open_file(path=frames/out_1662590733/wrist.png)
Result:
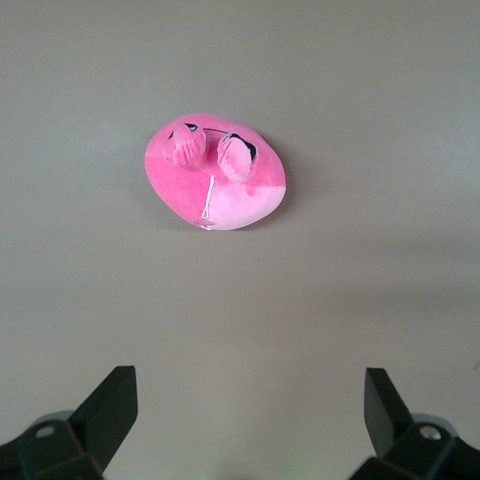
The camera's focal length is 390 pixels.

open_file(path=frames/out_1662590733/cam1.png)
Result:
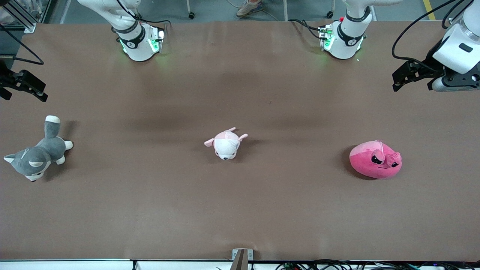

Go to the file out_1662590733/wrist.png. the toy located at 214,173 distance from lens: 46 cm
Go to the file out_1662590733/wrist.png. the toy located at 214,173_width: 17 cm
